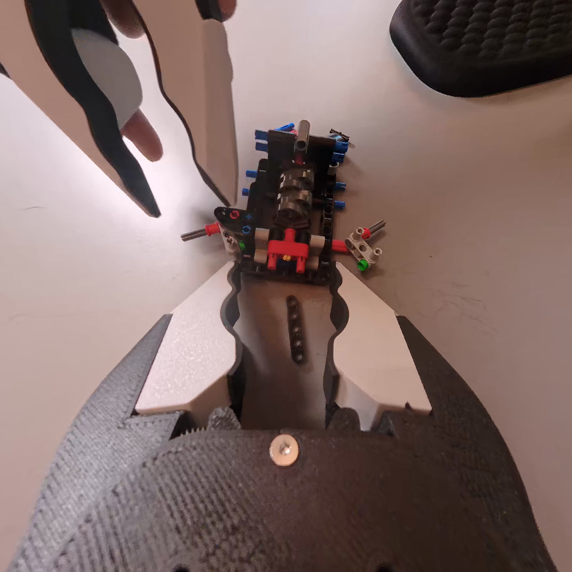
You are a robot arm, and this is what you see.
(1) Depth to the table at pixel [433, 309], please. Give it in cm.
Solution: around 15.3 cm
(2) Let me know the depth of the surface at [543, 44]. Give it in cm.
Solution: around 20.0 cm
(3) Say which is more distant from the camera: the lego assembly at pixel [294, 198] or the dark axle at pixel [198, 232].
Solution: the dark axle
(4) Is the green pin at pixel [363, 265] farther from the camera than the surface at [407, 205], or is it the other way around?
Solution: the surface at [407, 205]
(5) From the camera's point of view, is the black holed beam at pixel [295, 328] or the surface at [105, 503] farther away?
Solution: the black holed beam at pixel [295, 328]
